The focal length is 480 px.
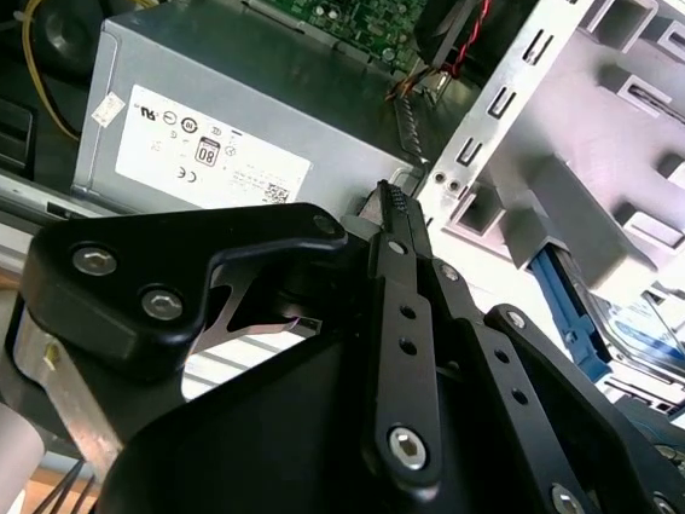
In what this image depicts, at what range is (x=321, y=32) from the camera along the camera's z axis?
1.028ft

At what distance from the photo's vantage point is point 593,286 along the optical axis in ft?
0.827

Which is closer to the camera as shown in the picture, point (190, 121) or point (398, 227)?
point (398, 227)

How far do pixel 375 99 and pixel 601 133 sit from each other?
191 mm

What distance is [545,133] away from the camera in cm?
34.6

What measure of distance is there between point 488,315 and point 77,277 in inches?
3.41

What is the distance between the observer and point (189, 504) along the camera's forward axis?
5.4cm

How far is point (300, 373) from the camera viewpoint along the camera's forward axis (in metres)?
0.078

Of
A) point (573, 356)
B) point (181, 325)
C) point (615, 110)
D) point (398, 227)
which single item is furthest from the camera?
point (615, 110)

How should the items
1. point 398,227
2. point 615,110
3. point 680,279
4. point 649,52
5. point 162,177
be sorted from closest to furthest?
point 398,227
point 162,177
point 649,52
point 615,110
point 680,279

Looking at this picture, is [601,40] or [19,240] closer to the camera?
[601,40]

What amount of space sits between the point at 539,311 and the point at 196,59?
0.377 m

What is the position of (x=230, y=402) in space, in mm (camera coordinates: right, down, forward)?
(-16, 20, 68)

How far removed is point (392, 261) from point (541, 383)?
0.138ft

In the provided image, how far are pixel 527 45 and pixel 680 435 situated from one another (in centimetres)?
215.3

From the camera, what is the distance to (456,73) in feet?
0.613

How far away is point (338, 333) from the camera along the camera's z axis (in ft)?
0.300

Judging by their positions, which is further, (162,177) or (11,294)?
(11,294)

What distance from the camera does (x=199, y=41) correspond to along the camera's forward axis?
0.206 metres

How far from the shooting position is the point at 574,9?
6.04 inches

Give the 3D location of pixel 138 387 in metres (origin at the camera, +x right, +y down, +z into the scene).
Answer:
(-0.030, 0.019, 0.072)

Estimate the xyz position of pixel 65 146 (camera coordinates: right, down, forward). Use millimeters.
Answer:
(-149, -59, 258)
